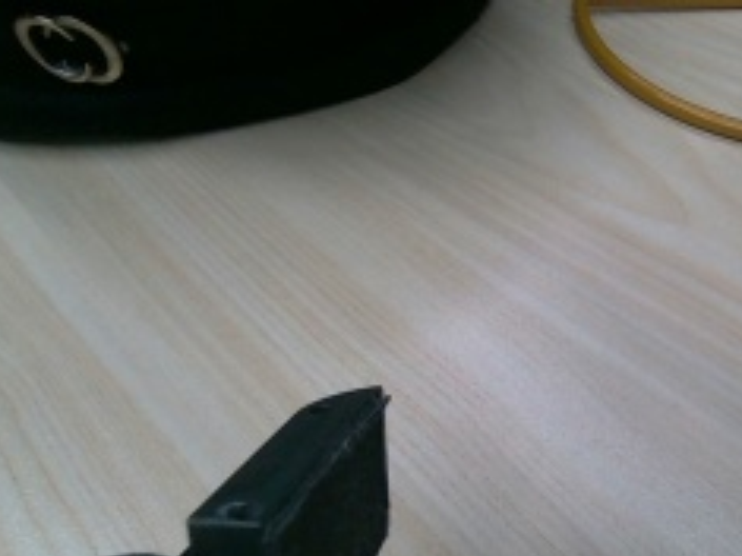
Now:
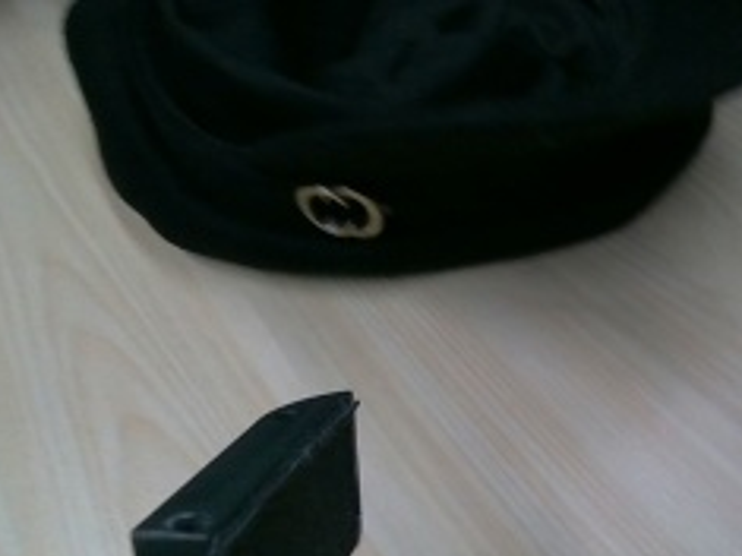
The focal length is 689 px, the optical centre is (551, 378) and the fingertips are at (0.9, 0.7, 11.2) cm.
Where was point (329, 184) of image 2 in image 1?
[52, 14]
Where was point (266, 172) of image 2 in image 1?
out of view
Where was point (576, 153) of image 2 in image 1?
out of view
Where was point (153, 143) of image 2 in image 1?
out of view
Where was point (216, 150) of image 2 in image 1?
out of view
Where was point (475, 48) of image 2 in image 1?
out of view
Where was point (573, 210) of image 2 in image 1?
[346, 58]
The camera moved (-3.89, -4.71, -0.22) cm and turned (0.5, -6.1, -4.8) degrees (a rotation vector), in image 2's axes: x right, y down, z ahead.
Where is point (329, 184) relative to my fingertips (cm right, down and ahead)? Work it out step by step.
In image 1: (52, 14)
Lens distortion: small
With the camera's turn undone = (52, 14) rotated by (-0.5, 6.1, 4.8) degrees = (187, 10)
Parallax in y = 10 − 184 = -174 px
Pixels from centre = 10 − 378 = -368 px
Depth = (focal length × move down − pixels from centre × move ahead) ÷ parallax = (689 × (-4.71) − (-368) × (-0.22)) ÷ (-174) = (-3245.19 − 80.96) ÷ (-174) = -3326.15 ÷ (-174) = 19.1 cm
Right of the camera = (x − centre x) × depth ÷ focal length = (329 − 551) × 19.1 ÷ 689 = -6.2 cm
Down from the camera = (y − centre y) × depth ÷ focal length = (184 − 378) × 19.1 ÷ 689 = -5.4 cm
From the fingertips = (right, down, depth) − fingertips = (-6.2, -5.4, 19.1) − (0.9, 0.7, 11.2) = (-7.1, -6.1, 7.9) cm
Between the fingers? no
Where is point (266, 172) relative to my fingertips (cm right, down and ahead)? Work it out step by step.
In image 1: out of view, so can't triangulate
Depth by eye ≈ 19.1 cm
Right of the camera = (x − centre x) × depth ÷ focal length = (266 − 551) × 19.1 ÷ 689 = -7.9 cm
Down from the camera = (y − centre y) × depth ÷ focal length = (172 − 378) × 19.1 ÷ 689 = -5.7 cm
From the fingertips = (right, down, depth) − fingertips = (-7.9, -5.7, 19.1) − (0.9, 0.7, 11.2) = (-8.8, -6.4, 7.9) cm
Between the fingers? no
